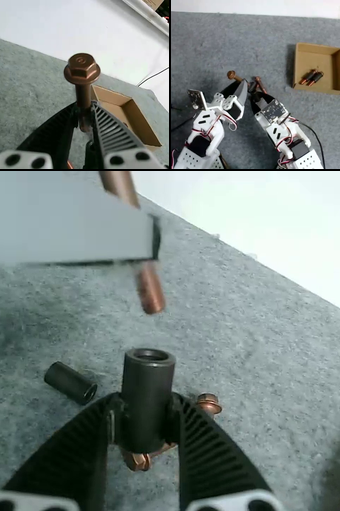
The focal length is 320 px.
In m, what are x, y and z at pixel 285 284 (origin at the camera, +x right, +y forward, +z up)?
(0.155, 0.434, 0.076)

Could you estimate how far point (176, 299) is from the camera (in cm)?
34.2

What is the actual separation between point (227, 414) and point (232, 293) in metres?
0.18

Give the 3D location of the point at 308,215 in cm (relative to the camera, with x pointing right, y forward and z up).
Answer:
(17.1, 40.1, 15.5)

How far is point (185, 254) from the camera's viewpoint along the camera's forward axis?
419 mm

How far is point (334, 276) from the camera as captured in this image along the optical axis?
41.5 centimetres

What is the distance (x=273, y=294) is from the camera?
40.4 cm

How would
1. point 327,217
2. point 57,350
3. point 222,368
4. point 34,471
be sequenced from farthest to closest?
point 327,217 → point 222,368 → point 57,350 → point 34,471

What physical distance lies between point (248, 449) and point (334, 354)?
17.6 cm

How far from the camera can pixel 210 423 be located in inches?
4.18

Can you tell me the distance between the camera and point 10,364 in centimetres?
23.0

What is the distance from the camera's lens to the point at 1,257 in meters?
0.06

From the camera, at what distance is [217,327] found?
32.7cm

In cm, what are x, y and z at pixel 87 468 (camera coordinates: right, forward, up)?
(-2.1, 8.3, -3.3)

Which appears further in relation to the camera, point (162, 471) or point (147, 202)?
point (147, 202)

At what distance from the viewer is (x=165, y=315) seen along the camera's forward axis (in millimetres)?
319

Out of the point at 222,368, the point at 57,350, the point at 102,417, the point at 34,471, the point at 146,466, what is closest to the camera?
the point at 34,471

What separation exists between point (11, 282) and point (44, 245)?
0.25 metres

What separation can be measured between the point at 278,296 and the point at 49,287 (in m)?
0.27

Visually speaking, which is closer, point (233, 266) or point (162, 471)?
point (162, 471)

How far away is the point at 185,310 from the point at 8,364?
17.7 cm

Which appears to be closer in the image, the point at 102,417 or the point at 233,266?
the point at 102,417

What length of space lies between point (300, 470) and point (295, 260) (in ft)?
0.96
